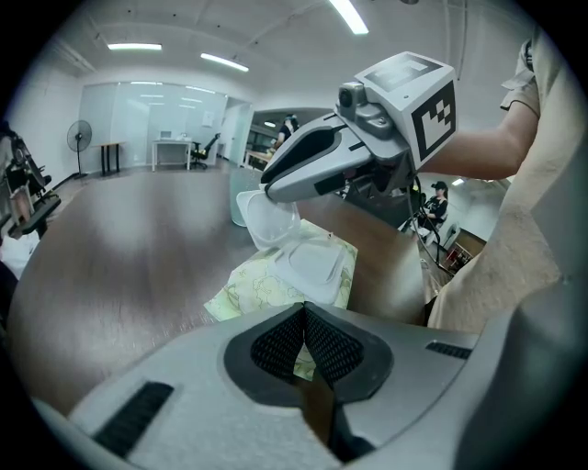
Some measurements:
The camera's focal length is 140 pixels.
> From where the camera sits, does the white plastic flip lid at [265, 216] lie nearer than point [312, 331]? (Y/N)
N
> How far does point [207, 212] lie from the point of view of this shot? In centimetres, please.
Close to 25.5 centimetres.
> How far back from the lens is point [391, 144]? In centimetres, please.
Approximately 8.1 centimetres.
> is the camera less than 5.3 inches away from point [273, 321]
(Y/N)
Y
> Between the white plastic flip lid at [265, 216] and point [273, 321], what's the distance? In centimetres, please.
Straight line: 9.8 centimetres.
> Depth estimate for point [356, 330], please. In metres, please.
Close to 0.061 metres.
